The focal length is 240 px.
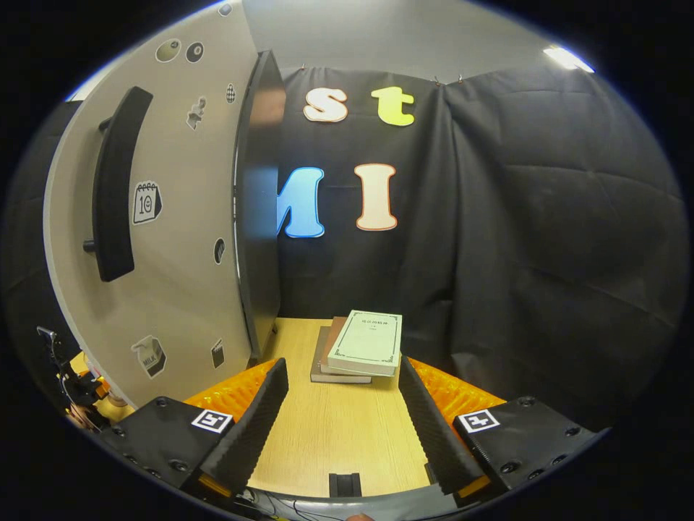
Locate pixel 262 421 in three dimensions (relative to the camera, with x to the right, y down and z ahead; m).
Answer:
(-0.040, 0.087, 0.080)

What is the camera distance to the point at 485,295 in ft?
2.154

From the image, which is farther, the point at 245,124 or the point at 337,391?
the point at 337,391

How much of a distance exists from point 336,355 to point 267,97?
677mm

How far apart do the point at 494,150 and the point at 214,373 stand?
0.993m

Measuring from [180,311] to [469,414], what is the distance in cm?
27.4

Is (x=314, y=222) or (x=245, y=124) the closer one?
(x=245, y=124)

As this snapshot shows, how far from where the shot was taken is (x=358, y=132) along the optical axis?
0.724 m

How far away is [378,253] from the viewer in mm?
778

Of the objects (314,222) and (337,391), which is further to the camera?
(314,222)

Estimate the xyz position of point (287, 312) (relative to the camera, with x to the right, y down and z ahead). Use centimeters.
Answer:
(-21.4, 21.0, 79.1)

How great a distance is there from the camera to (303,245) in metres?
0.764

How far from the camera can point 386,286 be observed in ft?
2.609

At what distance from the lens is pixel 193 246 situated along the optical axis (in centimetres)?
23.6

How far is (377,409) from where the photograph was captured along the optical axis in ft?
1.266

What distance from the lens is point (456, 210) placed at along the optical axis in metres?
0.724

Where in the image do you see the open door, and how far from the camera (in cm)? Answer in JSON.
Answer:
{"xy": [184, 218], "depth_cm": 21.1}

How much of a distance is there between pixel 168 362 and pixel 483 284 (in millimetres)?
810
